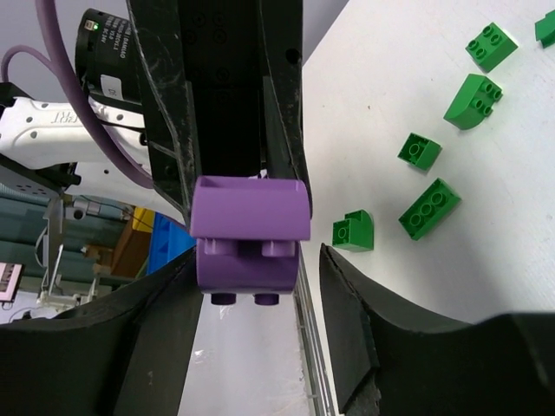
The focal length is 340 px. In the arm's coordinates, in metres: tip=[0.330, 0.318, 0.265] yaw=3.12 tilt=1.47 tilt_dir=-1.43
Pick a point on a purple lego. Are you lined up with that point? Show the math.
Purple lego: at (249, 223)
Spot straight below the gripper: (518, 317)
Offset right in the picture: about 0.048 m (as if seen from straight overhead; perspective puts the point's pixel left of the landing spot)
Offset up in the picture: about -0.016 m (as if seen from straight overhead; perspective puts the point's pixel above the landing spot)
Picture right, in the arm's axes = (cos(yaw), sin(yaw)) = (cos(3.12), sin(3.12)) = (-1.000, 0.022)
Picture up, in the arm's axes = (-sin(yaw), cos(yaw)) = (-0.022, -1.000)
Move = offset right * picture right + offset up * picture up = 0.048 * (-1.000, 0.022) + (-0.016) * (-0.022, -1.000) = (-0.048, 0.017) m
Target = tip + move = (0.330, 0.318) + (-0.048, 0.017) = (0.282, 0.335) m
Distance to move = sqrt((-0.048)^2 + 0.017^2) = 0.051 m
Lined up (within 0.02 m)? 0.051 >= 0.02, so no
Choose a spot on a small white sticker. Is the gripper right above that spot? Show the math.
Small white sticker: at (110, 84)
Spot straight below the gripper: (518, 317)
Offset right in the picture: about -0.084 m
Offset up in the picture: about 0.132 m
Picture right, in the arm's axes = (cos(yaw), sin(yaw)) = (cos(3.12), sin(3.12)) = (-1.000, 0.022)
Picture up, in the arm's axes = (-sin(yaw), cos(yaw)) = (-0.022, -1.000)
Move = offset right * picture right + offset up * picture up = -0.084 * (-1.000, 0.022) + 0.132 * (-0.022, -1.000) = (0.081, -0.134) m
Target = tip + move = (0.330, 0.318) + (0.081, -0.134) = (0.411, 0.184) m
Distance to move = sqrt(0.081^2 + (-0.134)^2) = 0.157 m
Lined up (within 0.02 m)? 0.157 >= 0.02, so no
